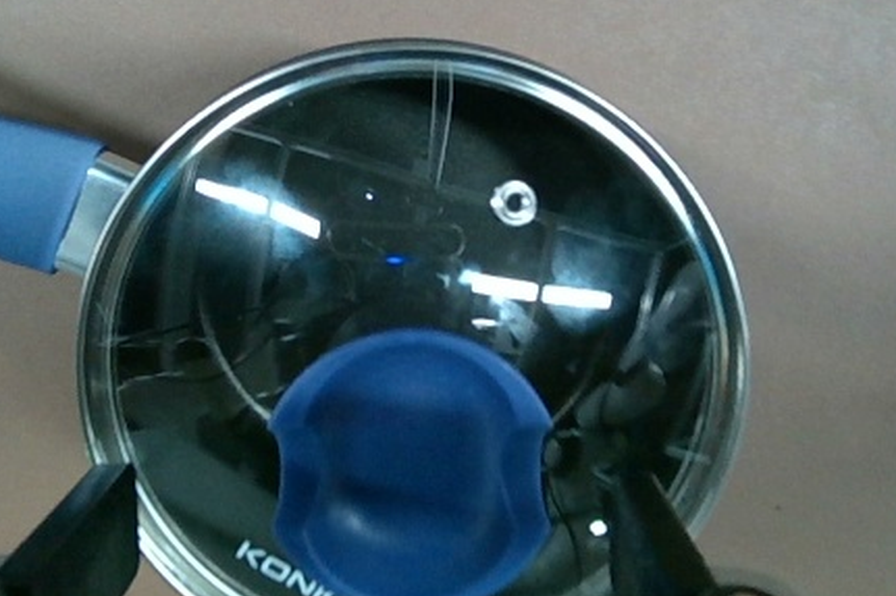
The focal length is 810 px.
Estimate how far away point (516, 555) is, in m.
0.16
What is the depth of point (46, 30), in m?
0.27
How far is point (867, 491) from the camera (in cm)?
30.7
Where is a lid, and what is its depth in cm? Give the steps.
Pixel: (435, 208)
Edge pixels: (179, 588), (639, 129)
Size in the image = √((639 - 179)² + (588 - 129)²) = 650 px
True size ≈ 16.9 cm
Depth = focal length · true size / size in the image = 810 · 16.9 / 650 = 21.1 cm
